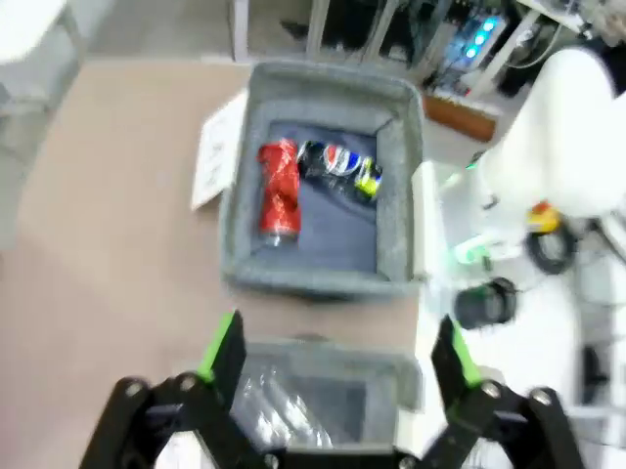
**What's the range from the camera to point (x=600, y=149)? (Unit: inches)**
Approximately 10.8 inches

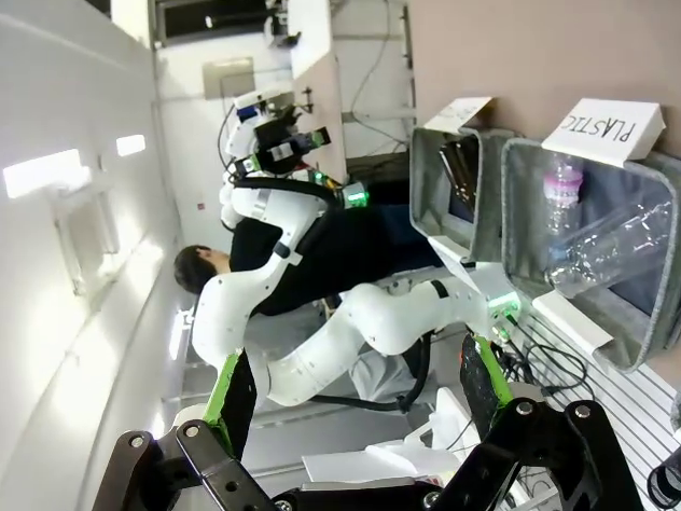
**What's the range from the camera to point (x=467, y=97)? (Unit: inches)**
Approximately 28.1 inches

